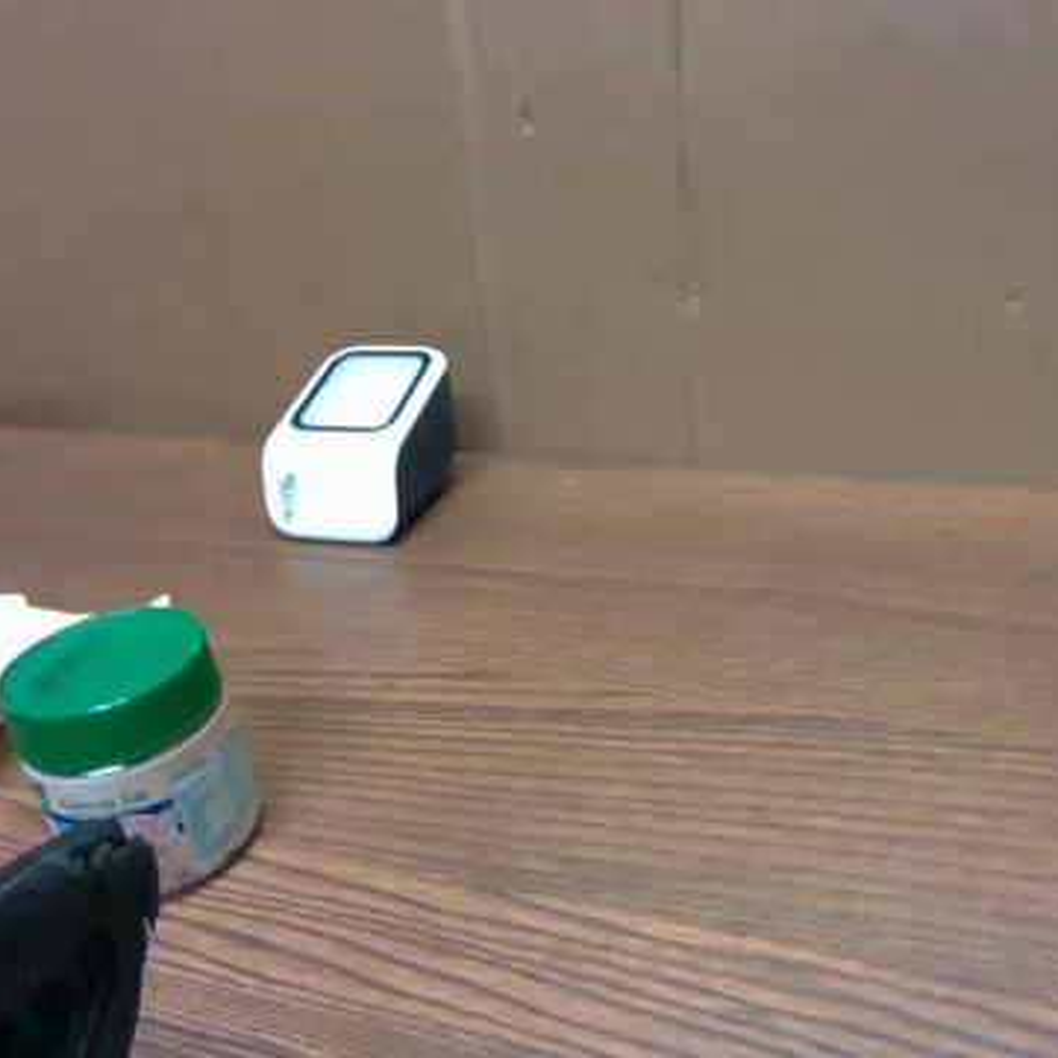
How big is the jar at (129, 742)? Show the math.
Physical size ≈ 10.1 cm
Endpoints: (81, 621), (187, 886)
Size in the image = √((187 − 81)² + (886 − 621)²) = 285 px
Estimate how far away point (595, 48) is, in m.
0.560
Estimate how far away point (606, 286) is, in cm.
62.2
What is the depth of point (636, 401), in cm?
65.1
